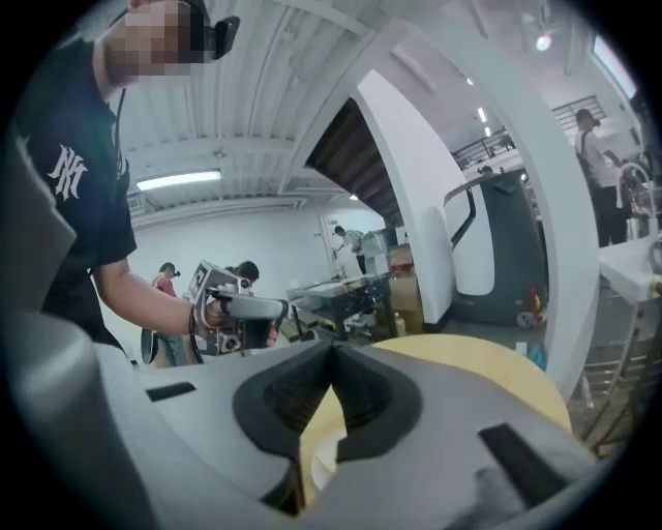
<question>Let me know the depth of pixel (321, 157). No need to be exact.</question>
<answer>2.1 m</answer>
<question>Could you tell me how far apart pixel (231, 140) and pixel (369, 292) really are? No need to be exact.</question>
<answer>2.3 m</answer>
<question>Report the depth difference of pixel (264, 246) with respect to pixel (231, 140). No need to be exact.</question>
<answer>1.7 m</answer>
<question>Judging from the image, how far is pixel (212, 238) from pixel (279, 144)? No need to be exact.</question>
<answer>2.2 m</answer>
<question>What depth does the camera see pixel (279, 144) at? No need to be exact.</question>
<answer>1.8 m</answer>
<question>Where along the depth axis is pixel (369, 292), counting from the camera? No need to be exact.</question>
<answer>1.0 m</answer>
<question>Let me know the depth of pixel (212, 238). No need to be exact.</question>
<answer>2.7 m</answer>
